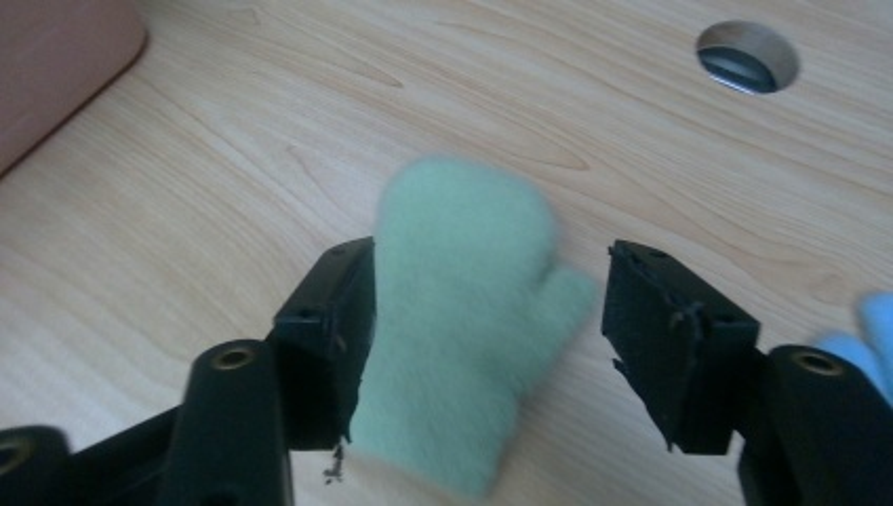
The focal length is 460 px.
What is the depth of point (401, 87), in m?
0.225
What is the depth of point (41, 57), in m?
0.198
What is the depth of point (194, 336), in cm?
17.7
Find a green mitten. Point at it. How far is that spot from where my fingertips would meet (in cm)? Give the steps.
Where the fingertips would meet: at (481, 279), depth ≈ 11.2 cm
Green mitten: at (485, 306), depth ≈ 15.9 cm
Forward = object depth - fingertip depth = 15.9 - 11.2 = 4.7 cm
Right of the fingertips ≈ 0.5 cm
Down from the fingertips ≈ 1.2 cm
Straight-line distance = √(forward² + right² + down²) = √(4.7² + 0.5² + 1.2²) = 4.9 cm
